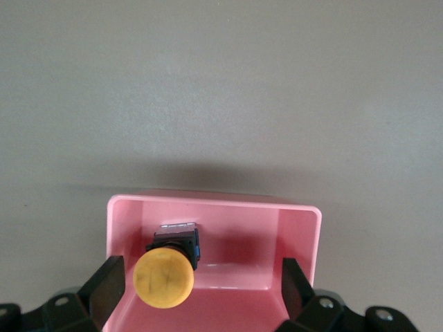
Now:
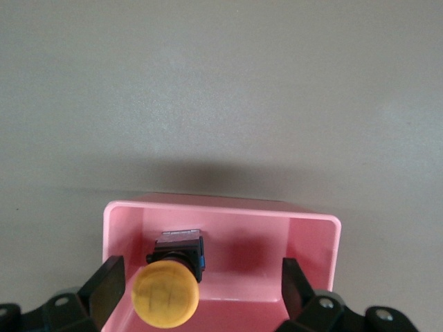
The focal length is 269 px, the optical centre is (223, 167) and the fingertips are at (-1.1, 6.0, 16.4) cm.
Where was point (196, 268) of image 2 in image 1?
[192, 257]
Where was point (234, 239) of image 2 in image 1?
[228, 231]
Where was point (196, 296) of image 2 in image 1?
[191, 279]
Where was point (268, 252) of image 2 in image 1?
[260, 243]
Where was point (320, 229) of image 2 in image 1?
[304, 220]
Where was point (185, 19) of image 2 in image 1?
[179, 27]
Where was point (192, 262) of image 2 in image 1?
[188, 251]
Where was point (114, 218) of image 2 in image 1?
[116, 211]
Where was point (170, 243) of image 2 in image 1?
[168, 235]
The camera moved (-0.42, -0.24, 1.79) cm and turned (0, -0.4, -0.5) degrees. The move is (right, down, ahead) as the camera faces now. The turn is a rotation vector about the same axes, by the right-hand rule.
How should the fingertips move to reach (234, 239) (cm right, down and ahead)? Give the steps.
In image 1: (228, 231)
Lens distortion: small
Corrected for the turn = (228, 231) rotated by (0, 0.4, 0.5) degrees = (229, 231)
Disparity in y = 231 - 239 = -8 px, too small to triangulate
Depth by eye ~ 23.2 cm
Right of the camera = (x - centre x) * depth / focal length = (234 - 223) * 23.2 / 269 = 0.9 cm
Down from the camera = (y - centre y) * depth / focal length = (239 - 167) * 23.2 / 269 = 6.2 cm
From the fingertips = (right, down, depth) - fingertips = (0.9, 6.2, 23.2) - (-1.1, 6.0, 16.4) = (2.0, 0.2, 6.8) cm
Between the fingers? no
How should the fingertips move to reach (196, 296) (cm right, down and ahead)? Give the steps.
In image 1: (191, 279)
Lens distortion: small
Corrected for the turn = (191, 279) rotated by (0, 0.4, 0.5) degrees = (192, 279)
Disparity in y = 279 - 296 = -17 px
Pixels from centre = 279 - 167 = 112 px
Depth = (focal length * move down - pixels from centre * move ahead) / disparity = (269 * (-0.24) - 112 * 1.79) / (-17) = (-64.56 - 200.48) / (-17) = -265.04 / (-17) = 15.6 cm
Right of the camera = (x - centre x) * depth / focal length = (196 - 223) * 15.6 / 269 = -1.6 cm
Down from the camera = (y - centre y) * depth / focal length = (296 - 167) * 15.6 / 269 = 7.5 cm
From the fingertips = (right, down, depth) - fingertips = (-1.6, 7.5, 15.6) - (-1.1, 6.0, 16.4) = (-0.5, 1.5, -0.8) cm
Between the fingers? maybe
